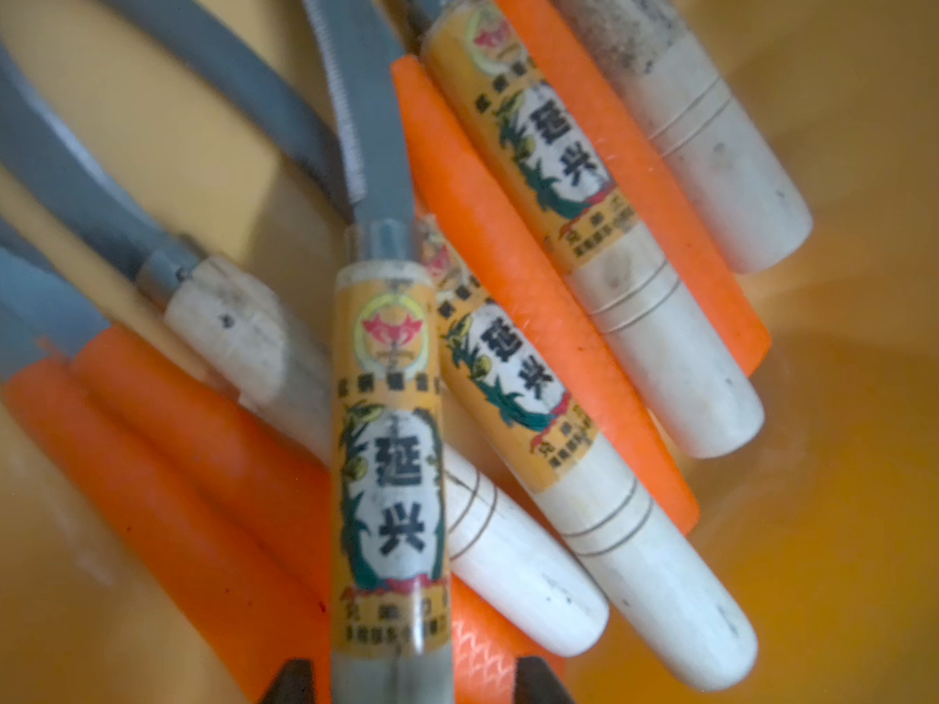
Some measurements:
1. Is the orange-handled small sickle at (459, 188) to your left, gripper-wise? (Y/N)
N
2. Operator here: in the gripper camera, should I jog up or down to aim at the orange-handled small sickle at (459, 188)?
up
